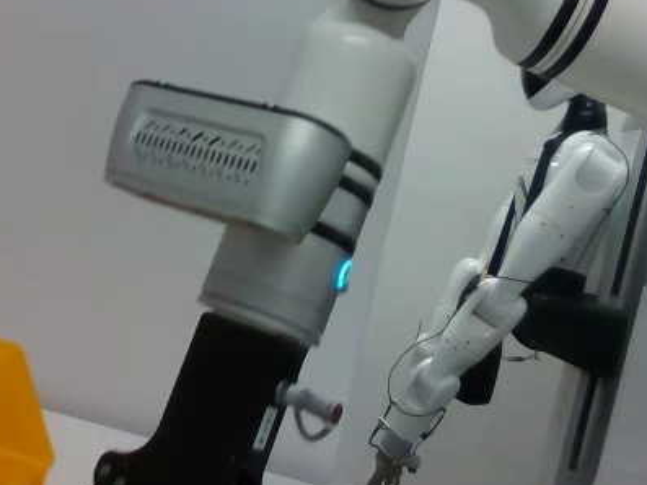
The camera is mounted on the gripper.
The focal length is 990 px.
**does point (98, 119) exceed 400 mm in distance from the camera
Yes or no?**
Yes

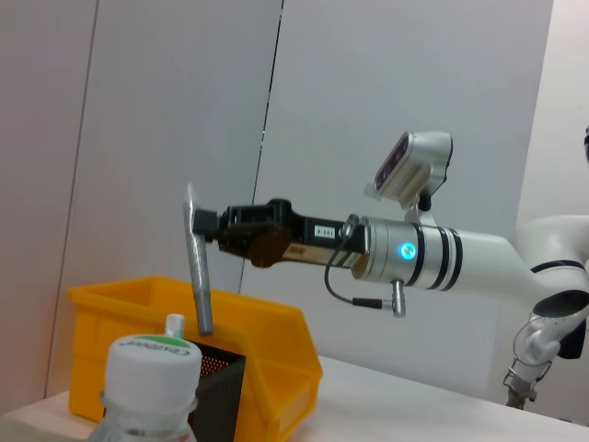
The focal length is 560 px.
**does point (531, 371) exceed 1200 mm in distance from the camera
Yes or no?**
Yes

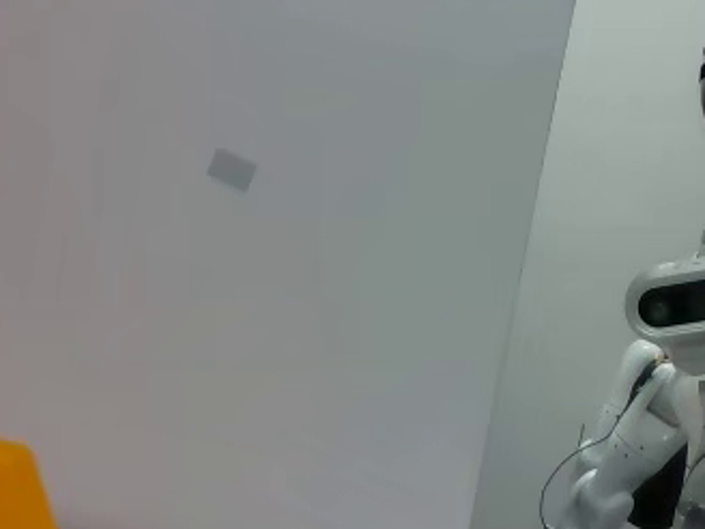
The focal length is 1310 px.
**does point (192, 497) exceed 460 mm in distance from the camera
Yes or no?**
Yes

